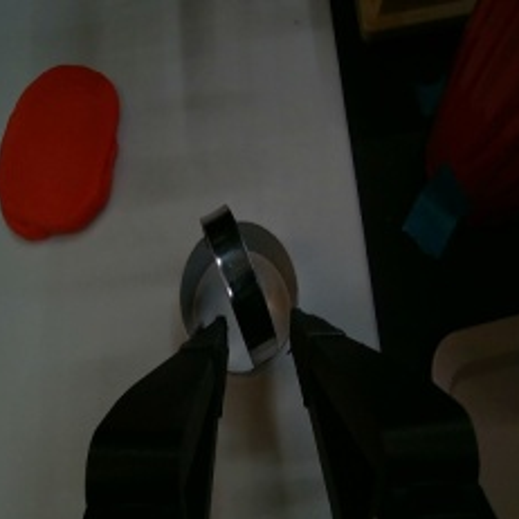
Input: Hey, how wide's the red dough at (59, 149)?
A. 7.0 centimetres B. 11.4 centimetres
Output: A.
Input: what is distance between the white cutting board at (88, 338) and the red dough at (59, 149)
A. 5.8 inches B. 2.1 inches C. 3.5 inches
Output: C.
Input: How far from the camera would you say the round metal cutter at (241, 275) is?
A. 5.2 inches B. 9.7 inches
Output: A.
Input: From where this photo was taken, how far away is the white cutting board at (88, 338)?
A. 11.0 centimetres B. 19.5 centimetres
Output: B.
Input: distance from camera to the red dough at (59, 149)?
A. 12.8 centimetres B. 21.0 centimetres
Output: B.
